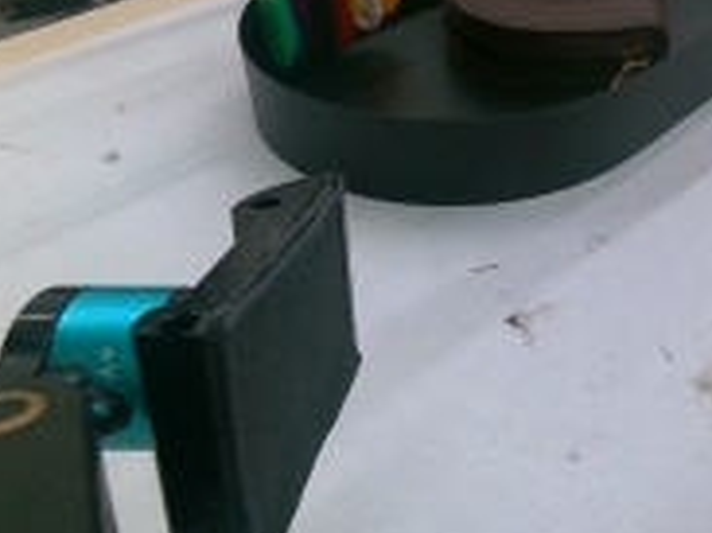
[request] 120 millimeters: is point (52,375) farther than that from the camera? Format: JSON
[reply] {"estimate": false}
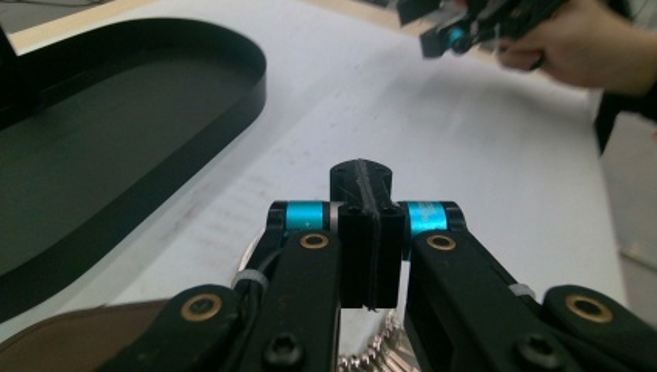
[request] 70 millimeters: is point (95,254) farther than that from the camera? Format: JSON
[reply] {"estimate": true}
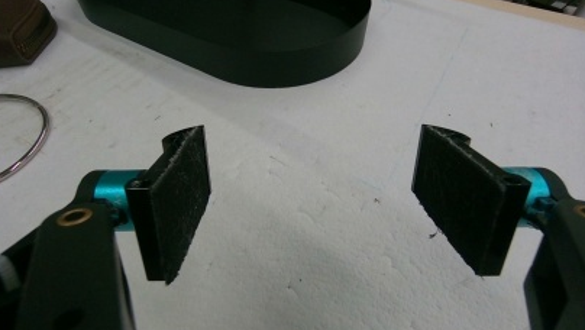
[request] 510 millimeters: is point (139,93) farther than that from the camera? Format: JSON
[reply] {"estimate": false}
